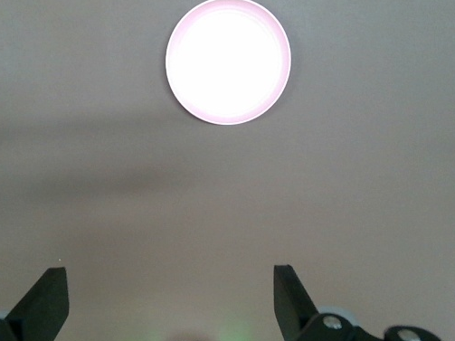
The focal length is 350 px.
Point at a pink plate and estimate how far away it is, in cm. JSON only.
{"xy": [229, 48], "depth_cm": 56.0}
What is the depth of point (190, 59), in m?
0.56
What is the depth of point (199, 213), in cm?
63.3
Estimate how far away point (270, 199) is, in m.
0.63
